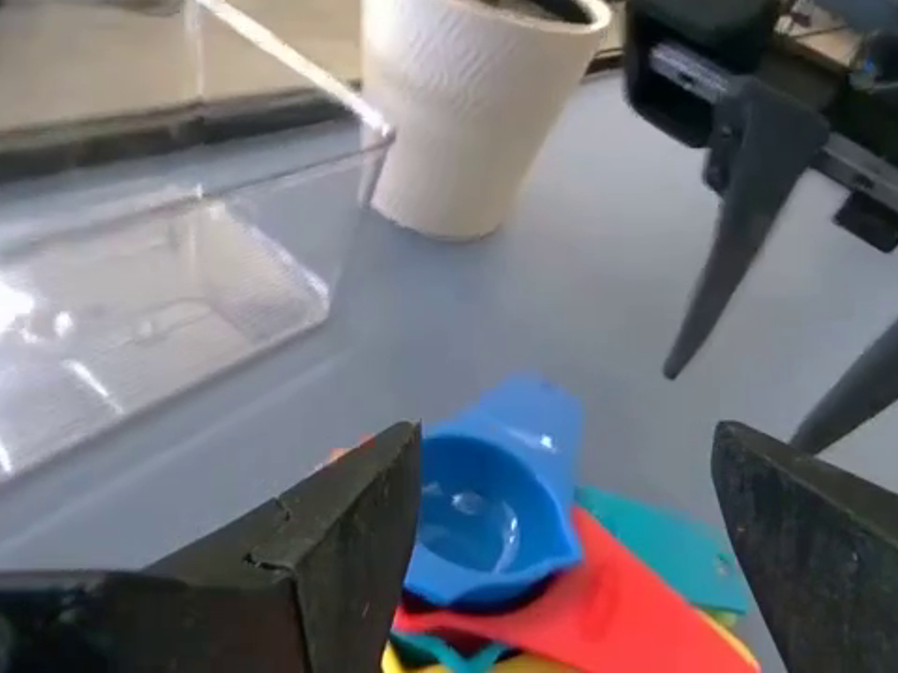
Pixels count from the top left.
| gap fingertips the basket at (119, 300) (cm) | 23.8 |
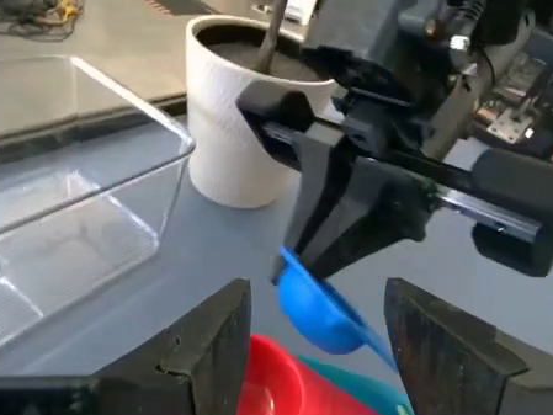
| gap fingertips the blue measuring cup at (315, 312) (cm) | 7.1 |
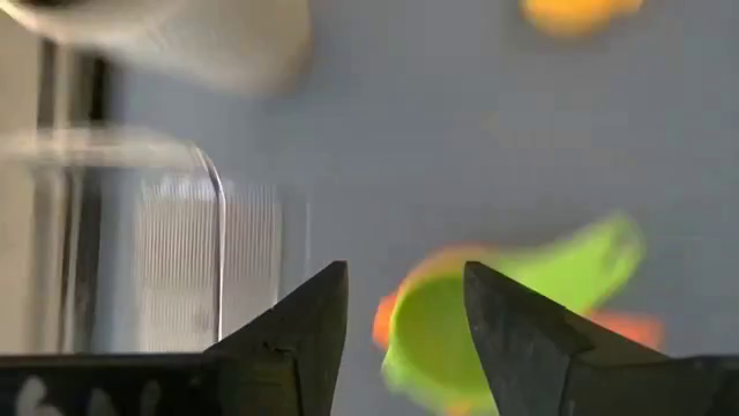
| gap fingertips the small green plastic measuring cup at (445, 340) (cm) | 11.8 |
